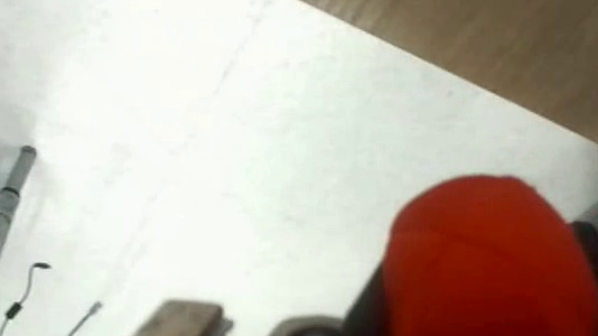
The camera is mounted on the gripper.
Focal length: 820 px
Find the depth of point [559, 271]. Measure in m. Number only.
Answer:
0.13
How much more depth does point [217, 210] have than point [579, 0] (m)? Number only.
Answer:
1.21
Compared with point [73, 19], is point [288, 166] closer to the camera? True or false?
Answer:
False.
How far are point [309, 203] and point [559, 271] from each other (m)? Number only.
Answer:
1.28
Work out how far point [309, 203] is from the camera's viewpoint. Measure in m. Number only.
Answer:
1.41
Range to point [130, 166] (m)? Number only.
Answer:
1.38
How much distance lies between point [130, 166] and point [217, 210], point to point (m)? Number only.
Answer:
0.17
